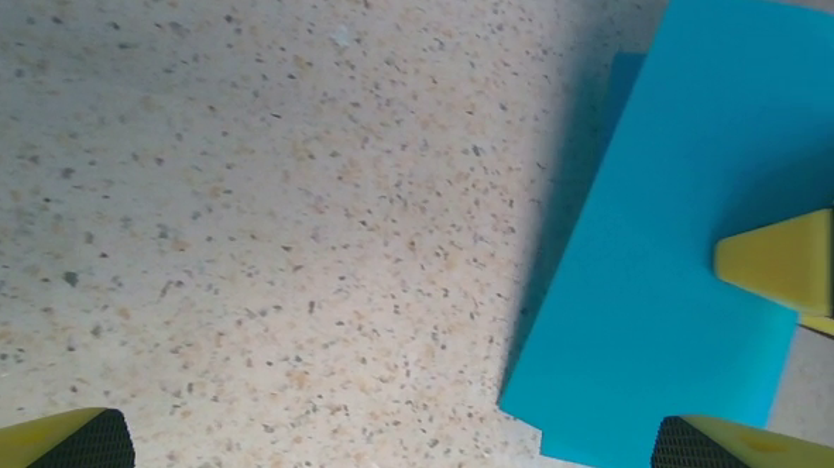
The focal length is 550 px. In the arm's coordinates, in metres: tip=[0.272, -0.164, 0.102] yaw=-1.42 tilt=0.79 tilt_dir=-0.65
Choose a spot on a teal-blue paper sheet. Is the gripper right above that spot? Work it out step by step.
Teal-blue paper sheet: at (720, 151)
Spot straight below the gripper: (218, 357)
Offset right in the picture ≈ 0.178 m
Offset up in the picture ≈ 0.073 m
Picture right, in the arm's axes = (cos(yaw), sin(yaw)) = (cos(-1.42), sin(-1.42)) = (0.150, -0.989)
Picture up, in the arm's axes = (-sin(yaw), cos(yaw)) = (0.989, 0.150)
Move = offset right × picture right + offset up × picture up = 0.178 × (0.150, -0.989) + 0.073 × (0.989, 0.150) = (0.099, -0.165) m
Target = tip + move = (0.272, -0.164) + (0.099, -0.165) = (0.371, -0.329) m
Distance to move = √(0.099² + (-0.165)²) = 0.192 m
Lined up (within 0.02 m)? 0.192 ≥ 0.02, so no
